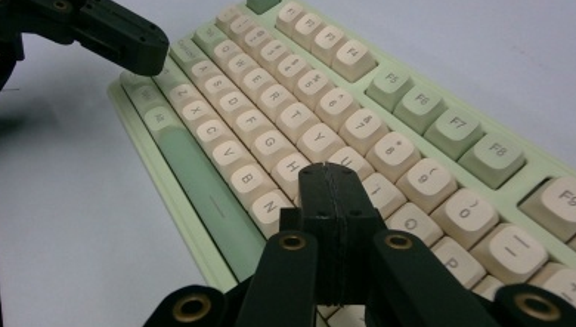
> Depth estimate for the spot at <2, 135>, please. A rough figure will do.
Approximately 24 cm.
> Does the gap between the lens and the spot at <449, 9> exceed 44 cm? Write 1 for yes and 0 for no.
0
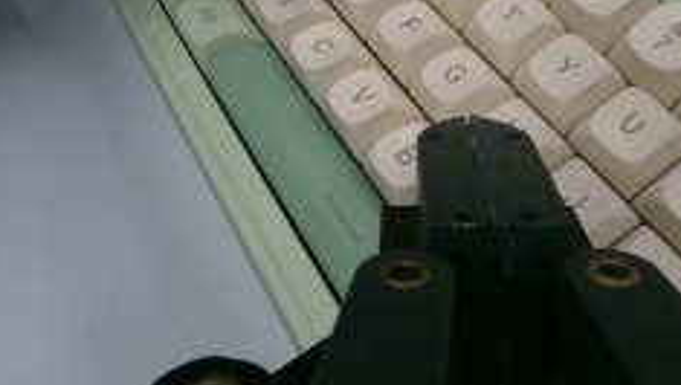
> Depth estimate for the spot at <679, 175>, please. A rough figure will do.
Approximately 11 cm.
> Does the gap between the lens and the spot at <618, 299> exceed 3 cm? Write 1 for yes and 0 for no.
1
